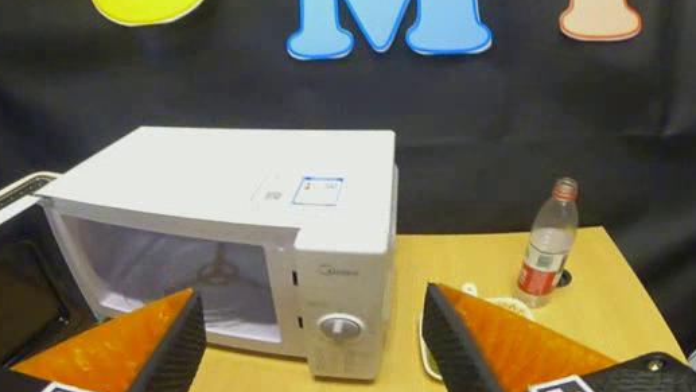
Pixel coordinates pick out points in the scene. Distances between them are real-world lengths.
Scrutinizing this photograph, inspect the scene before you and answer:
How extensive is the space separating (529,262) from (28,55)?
0.997 metres

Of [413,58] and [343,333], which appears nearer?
[343,333]

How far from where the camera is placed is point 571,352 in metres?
0.102

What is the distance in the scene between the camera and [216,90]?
729 millimetres

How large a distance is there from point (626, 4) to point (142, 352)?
0.870 m

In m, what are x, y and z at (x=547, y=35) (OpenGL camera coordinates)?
(0.358, 0.296, -0.645)

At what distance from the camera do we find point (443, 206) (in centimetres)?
81.3

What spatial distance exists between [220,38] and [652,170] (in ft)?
2.928

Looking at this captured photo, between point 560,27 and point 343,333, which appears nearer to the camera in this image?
point 343,333

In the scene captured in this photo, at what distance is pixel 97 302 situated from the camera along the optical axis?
533 millimetres

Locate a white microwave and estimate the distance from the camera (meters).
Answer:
(251,210), 0.422 meters

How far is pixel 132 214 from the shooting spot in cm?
41.4

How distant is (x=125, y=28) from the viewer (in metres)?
0.668

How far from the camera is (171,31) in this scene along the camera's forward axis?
2.207 ft

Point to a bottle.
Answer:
(548,249)

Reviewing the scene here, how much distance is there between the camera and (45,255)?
45.3cm

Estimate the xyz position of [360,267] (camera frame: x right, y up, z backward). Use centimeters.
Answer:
(1.2, -7.4, -38.4)

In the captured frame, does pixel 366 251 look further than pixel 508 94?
No

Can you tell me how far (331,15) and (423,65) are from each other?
0.184 meters
